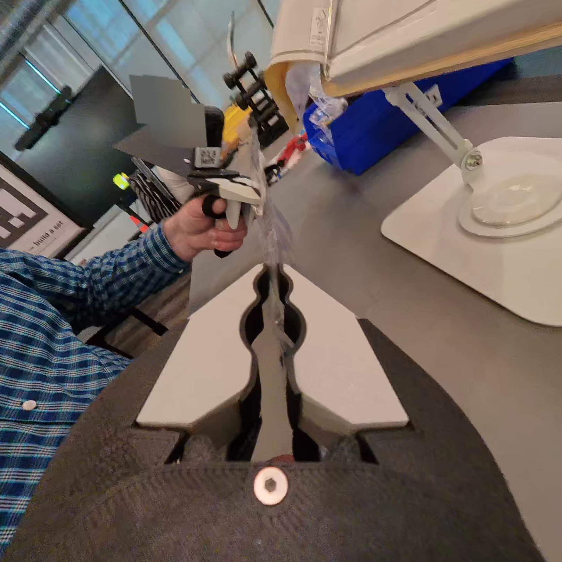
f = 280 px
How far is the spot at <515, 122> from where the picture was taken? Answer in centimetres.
34
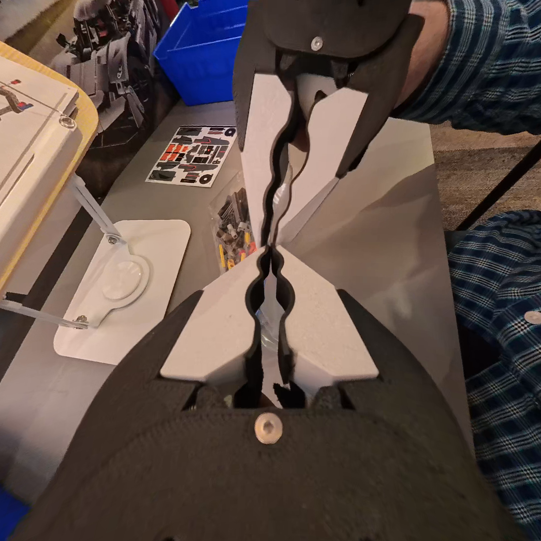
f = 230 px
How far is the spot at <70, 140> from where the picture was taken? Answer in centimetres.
22
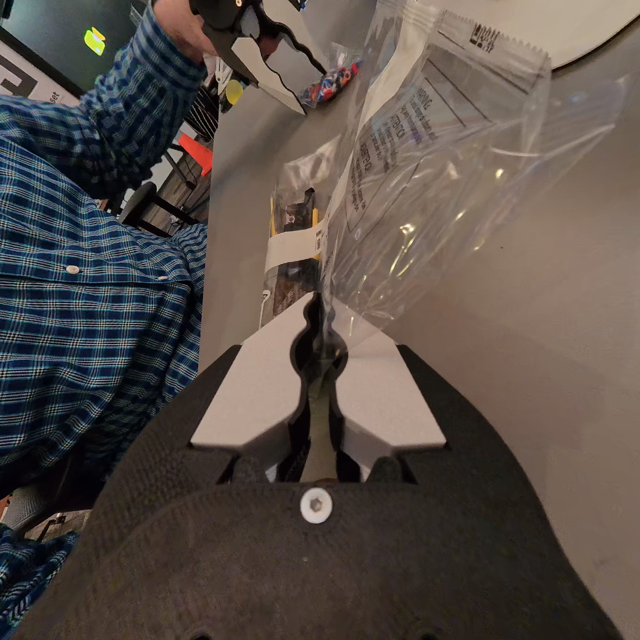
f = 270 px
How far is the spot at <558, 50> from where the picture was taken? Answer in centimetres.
15
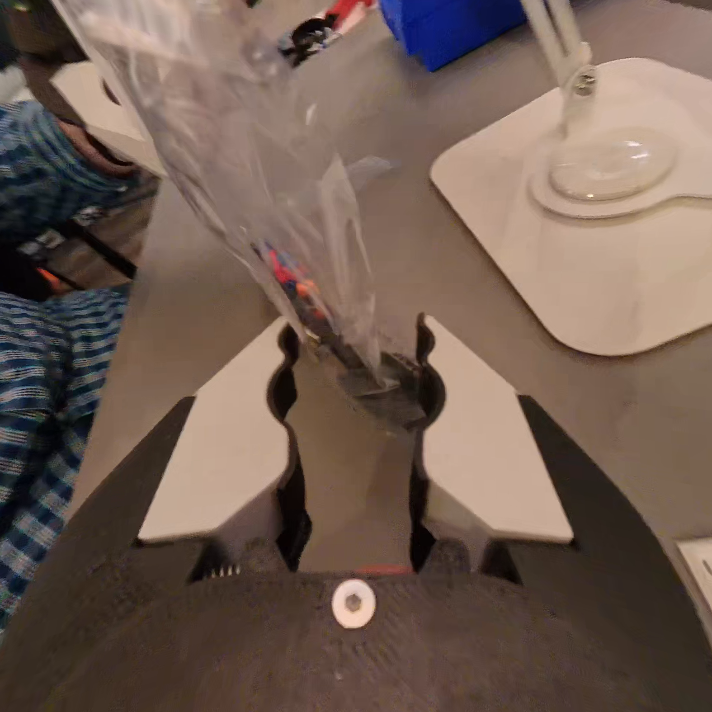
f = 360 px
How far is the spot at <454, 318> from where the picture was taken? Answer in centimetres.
22
